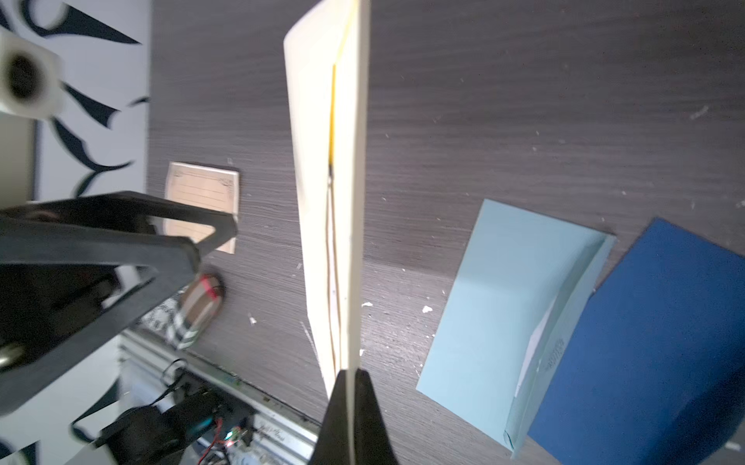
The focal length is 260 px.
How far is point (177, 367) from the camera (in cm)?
50.6
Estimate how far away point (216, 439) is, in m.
0.445
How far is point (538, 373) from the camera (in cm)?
25.1
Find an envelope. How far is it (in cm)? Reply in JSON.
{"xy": [534, 259], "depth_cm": 25.2}
